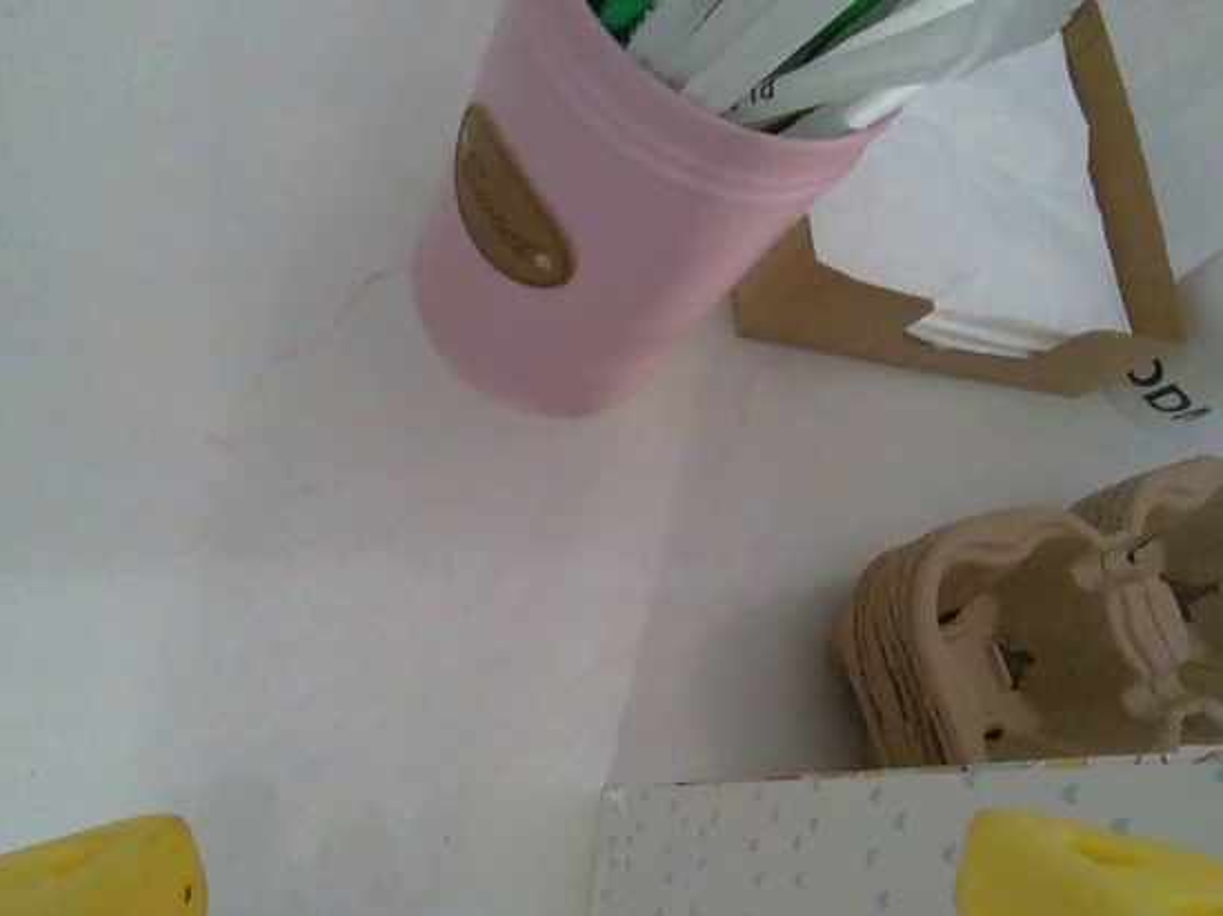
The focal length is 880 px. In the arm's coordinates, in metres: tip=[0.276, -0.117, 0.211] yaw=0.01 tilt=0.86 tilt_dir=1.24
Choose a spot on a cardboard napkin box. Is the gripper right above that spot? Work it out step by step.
Cardboard napkin box: at (966, 247)
Going straight down, the gripper lands at: (346, 855)
Offset right in the image ≈ 0.238 m
Offset up in the image ≈ 0.248 m
Image right, in the arm's axes = (cos(yaw), sin(yaw)) = (cos(0.01), sin(0.01)) = (1.000, 0.010)
Image up, in the arm's axes = (-sin(yaw), cos(yaw)) = (-0.010, 1.000)
Move = offset right × image right + offset up × image up = 0.238 × (1.000, 0.010) + 0.248 × (-0.010, 1.000) = (0.236, 0.250) m
Target = tip + move = (0.276, -0.117) + (0.236, 0.250) = (0.512, 0.133) m
Distance to move = √(0.236² + 0.250²) = 0.344 m
Lined up (within 0.02 m)? 0.344 ≥ 0.02, so no
